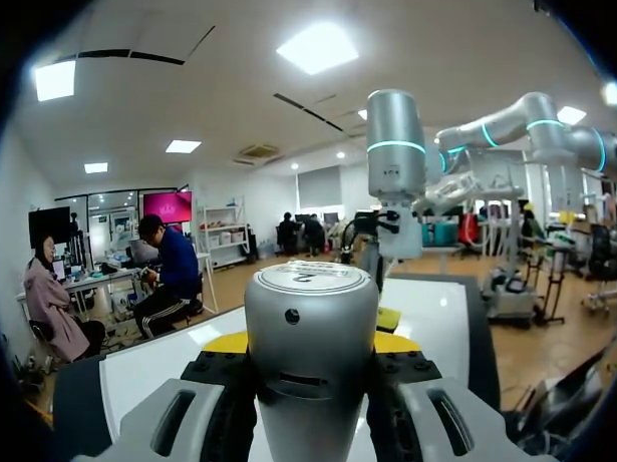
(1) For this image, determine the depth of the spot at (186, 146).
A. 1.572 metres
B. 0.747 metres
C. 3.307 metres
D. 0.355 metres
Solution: C
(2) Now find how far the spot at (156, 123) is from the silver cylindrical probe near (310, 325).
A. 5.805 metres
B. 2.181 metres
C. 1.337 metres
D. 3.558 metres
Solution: D
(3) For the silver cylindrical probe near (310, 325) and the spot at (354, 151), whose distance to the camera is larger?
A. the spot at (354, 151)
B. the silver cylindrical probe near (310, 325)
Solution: A
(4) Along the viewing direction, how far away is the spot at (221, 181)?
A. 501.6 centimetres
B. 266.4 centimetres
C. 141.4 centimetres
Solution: A
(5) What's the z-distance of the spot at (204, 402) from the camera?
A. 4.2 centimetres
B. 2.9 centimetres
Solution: A
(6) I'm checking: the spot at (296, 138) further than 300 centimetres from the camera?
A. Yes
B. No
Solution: A
